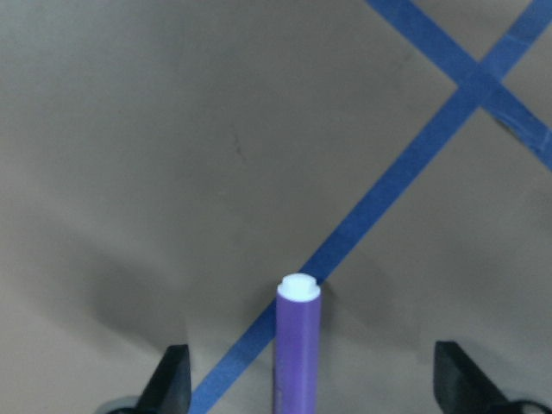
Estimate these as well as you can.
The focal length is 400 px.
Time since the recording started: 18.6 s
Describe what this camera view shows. A purple stick-like object with a white end is seen over a plain grey surface marked with strips of blue tape. Two dark gripper tips show at the bottom edge, one on each side of the purple object. Soft shadows fall across the surface.
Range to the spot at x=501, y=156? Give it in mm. 143 millimeters.
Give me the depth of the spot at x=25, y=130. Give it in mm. 137 millimeters.
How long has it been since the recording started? 18.6 s
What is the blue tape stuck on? The grey surface
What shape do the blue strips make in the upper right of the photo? They cross each other to make an X shape.
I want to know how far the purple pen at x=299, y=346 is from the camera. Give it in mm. 143 millimeters.
